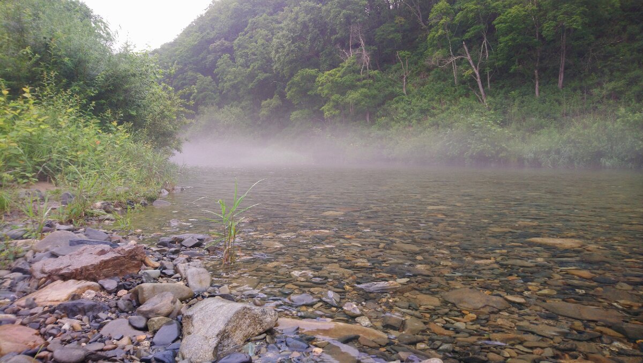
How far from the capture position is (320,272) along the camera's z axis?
10.9 feet

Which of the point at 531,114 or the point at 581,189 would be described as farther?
the point at 531,114

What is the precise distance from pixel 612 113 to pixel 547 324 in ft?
66.9

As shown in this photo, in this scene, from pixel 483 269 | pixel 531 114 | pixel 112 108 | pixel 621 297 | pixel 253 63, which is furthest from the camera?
pixel 253 63

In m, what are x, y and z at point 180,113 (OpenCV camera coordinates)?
(-7.36, -3.55, 17.45)

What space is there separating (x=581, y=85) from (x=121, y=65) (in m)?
25.1

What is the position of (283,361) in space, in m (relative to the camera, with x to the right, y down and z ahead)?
(-0.22, 1.03, 1.92)

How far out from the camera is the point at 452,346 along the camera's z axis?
2.06m

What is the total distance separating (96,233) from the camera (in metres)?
4.09

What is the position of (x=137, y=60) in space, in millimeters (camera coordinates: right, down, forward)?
(-6304, -4129, 11461)

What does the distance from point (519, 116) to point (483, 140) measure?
12.4 feet

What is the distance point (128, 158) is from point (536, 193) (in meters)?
9.97

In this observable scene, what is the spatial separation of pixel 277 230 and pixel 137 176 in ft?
15.4

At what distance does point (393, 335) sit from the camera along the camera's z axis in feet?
7.20

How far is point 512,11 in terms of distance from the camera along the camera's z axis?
22688mm

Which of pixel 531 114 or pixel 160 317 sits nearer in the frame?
pixel 160 317

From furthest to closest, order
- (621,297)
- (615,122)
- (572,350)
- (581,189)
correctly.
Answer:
(615,122), (581,189), (621,297), (572,350)

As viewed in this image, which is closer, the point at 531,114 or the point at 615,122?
the point at 615,122

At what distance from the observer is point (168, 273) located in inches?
124

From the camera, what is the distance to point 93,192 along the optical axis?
17.5 feet

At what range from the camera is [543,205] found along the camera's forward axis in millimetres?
6551

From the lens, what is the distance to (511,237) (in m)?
4.35

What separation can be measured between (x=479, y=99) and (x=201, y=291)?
26.4 m
